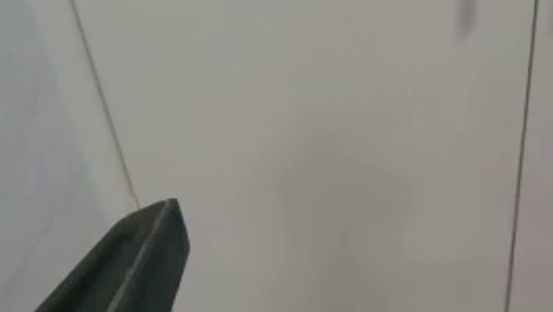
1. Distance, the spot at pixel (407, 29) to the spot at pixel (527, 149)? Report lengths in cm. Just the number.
17.2
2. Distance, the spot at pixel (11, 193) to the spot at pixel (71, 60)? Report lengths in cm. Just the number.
14.0
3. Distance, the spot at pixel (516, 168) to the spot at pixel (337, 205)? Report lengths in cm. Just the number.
18.8
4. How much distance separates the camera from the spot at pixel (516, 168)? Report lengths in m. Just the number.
0.658
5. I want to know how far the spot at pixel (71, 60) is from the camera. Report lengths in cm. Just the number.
65.5
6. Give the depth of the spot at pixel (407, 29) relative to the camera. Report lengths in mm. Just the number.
601
